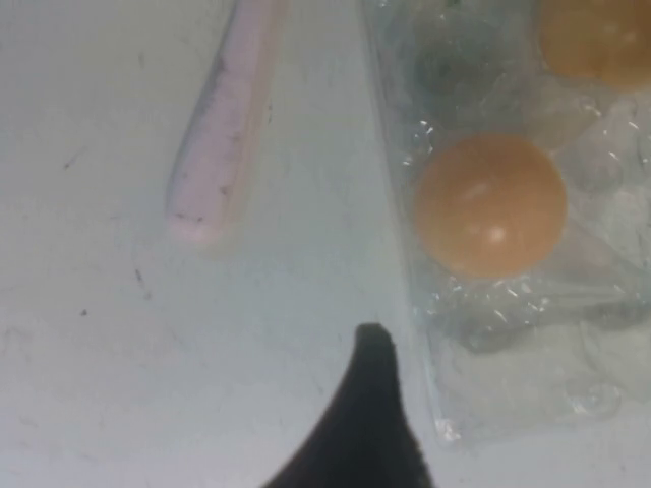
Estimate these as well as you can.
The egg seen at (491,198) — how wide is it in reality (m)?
0.046 m
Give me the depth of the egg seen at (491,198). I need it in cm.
17.2 cm
